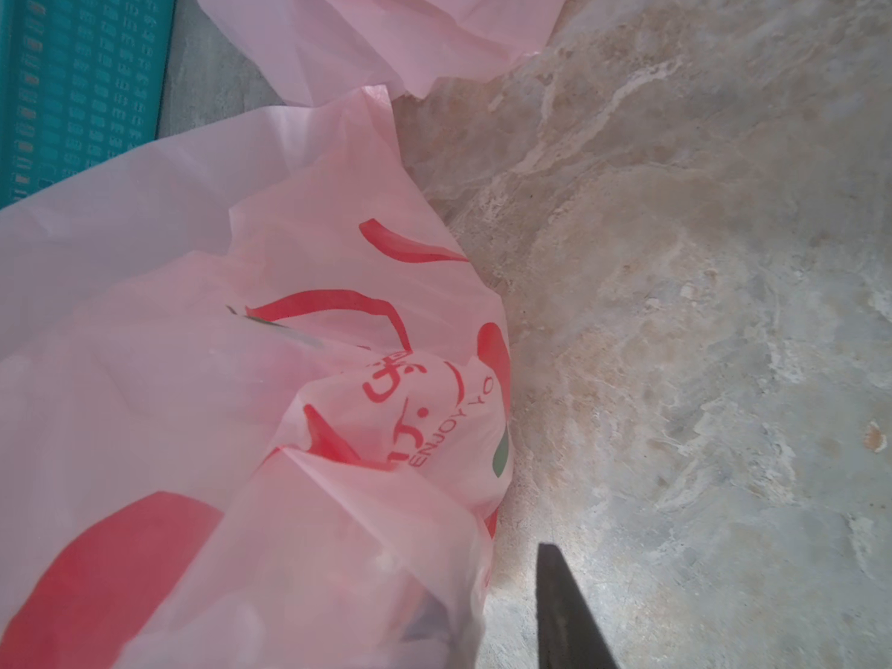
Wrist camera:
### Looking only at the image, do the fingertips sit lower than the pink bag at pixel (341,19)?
Yes.

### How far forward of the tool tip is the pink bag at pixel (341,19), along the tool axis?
Around 15.1 centimeters.

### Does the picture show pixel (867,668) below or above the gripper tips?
Below.

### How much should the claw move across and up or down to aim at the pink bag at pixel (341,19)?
Left 7.1 centimeters, up 12.1 centimeters.

